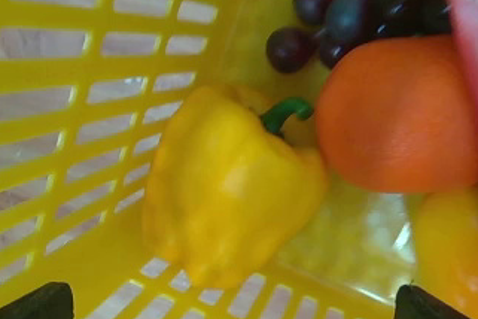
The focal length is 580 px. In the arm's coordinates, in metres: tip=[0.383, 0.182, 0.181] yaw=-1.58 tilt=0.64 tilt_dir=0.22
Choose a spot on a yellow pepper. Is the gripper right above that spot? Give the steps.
Yellow pepper: pixel (228, 191)
Going straight down, the gripper lands at: (277, 220)
Offset right in the picture ≈ -0.018 m
Offset up in the picture ≈ 0.013 m
Picture right, in the arm's axes = (cos(yaw), sin(yaw)) = (cos(-1.58), sin(-1.58)) = (-0.009, -1.000)
Picture up, in the arm's axes = (-sin(yaw), cos(yaw)) = (1.000, -0.009)
Move = offset right * picture right + offset up * picture up = -0.018 * (-0.009, -1.000) + 0.013 * (1.000, -0.009) = (0.013, 0.018) m
Goal = tip + move = (0.383, 0.182) + (0.013, 0.018) = (0.396, 0.200) m
Distance to move = sqrt(0.013^2 + 0.018^2) = 0.022 m
Lined up (within 0.02 m)? 0.022 >= 0.02, so no
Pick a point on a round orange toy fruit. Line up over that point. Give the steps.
Round orange toy fruit: pixel (395, 119)
Going straight down, the gripper lands at: (277, 220)
Offset right in the picture ≈ 0.044 m
Offset up in the picture ≈ 0.041 m
Picture right, in the arm's axes = (cos(yaw), sin(yaw)) = (cos(-1.58), sin(-1.58)) = (-0.009, -1.000)
Picture up, in the arm's axes = (-sin(yaw), cos(yaw)) = (1.000, -0.009)
Move = offset right * picture right + offset up * picture up = 0.044 * (-0.009, -1.000) + 0.041 * (1.000, -0.009) = (0.041, -0.044) m
Goal = tip + move = (0.383, 0.182) + (0.041, -0.044) = (0.424, 0.138) m
Distance to move = sqrt(0.041^2 + (-0.044)^2) = 0.060 m
Lined up before moving (within 0.02 m)? 0.060 >= 0.02, so no
